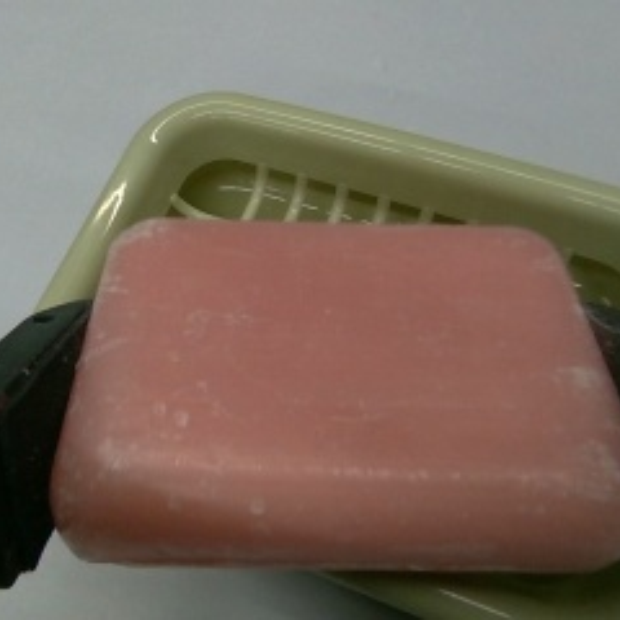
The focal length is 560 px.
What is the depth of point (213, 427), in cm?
6.7
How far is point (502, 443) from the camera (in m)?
0.067
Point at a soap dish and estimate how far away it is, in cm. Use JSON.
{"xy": [233, 158], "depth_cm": 13.2}
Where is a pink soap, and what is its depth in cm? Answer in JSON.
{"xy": [347, 409], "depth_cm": 6.8}
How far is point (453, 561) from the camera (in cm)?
6.6
